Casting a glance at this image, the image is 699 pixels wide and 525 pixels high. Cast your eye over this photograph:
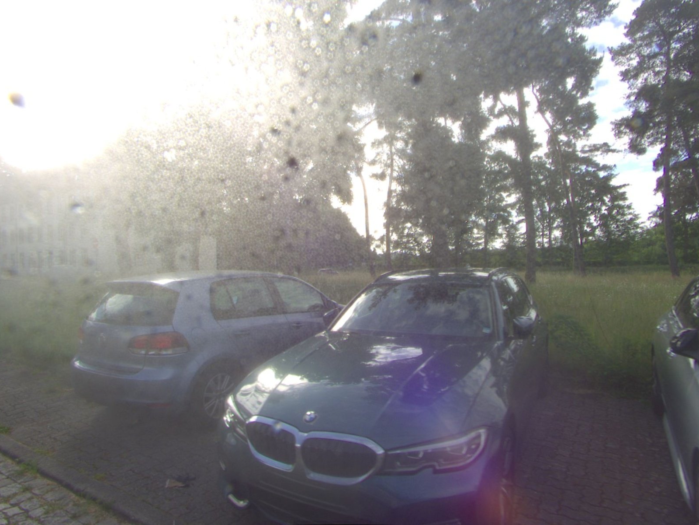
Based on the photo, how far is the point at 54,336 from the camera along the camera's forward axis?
657cm

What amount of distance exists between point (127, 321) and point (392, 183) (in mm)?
48919

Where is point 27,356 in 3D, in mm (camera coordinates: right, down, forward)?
(-4973, 1395, 6508)

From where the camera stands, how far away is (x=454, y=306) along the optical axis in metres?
5.18

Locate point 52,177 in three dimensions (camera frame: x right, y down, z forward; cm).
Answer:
(-1344, -371, 1923)

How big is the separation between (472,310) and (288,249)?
18.7m

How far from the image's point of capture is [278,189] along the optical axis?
23.4m

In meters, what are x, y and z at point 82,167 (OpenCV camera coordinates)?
(-12.17, -4.16, 19.37)

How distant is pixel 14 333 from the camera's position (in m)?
7.38

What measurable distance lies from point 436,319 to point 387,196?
46576 mm

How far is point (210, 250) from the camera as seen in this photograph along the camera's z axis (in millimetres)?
64276

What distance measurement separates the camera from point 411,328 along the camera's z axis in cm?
461

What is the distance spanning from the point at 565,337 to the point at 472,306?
8.35 feet

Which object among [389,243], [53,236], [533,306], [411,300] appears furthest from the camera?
[53,236]

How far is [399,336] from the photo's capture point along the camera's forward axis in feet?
14.4

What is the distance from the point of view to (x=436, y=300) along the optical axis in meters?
3.81

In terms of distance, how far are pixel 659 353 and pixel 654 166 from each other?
159 feet

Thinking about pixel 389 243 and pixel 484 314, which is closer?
pixel 484 314

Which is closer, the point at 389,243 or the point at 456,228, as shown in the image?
the point at 456,228

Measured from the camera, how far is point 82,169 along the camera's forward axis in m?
19.5

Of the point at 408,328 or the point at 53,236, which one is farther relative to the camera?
the point at 53,236

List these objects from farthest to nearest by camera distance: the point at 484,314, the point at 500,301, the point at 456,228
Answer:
the point at 456,228 → the point at 484,314 → the point at 500,301

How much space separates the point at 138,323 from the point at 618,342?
5.49 metres
